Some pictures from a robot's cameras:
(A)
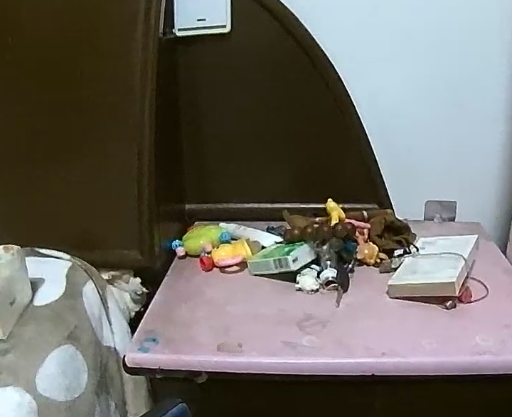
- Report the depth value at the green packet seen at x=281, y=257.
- Relative to the camera, the green packet seen at x=281, y=257 sits at a depth of 64.1 cm.
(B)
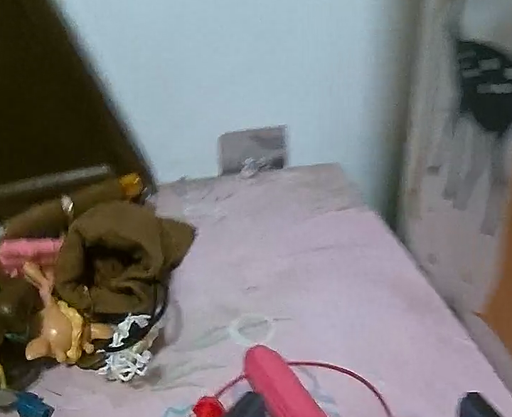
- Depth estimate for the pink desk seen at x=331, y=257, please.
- The distance from the camera to the pink desk seen at x=331, y=257 is 32.4 cm.
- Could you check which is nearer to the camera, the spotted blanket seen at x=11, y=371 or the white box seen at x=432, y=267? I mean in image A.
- The nearer to the camera, of the spotted blanket seen at x=11, y=371 and the white box seen at x=432, y=267, is the spotted blanket.
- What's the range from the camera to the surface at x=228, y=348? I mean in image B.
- The range from the camera to the surface at x=228, y=348 is 26.0 cm.
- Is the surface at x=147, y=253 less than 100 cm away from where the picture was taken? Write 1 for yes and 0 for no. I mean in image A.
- 1
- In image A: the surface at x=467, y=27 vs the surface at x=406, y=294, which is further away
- Of the surface at x=467, y=27 and the surface at x=406, y=294, the one with the larger depth is the surface at x=467, y=27.
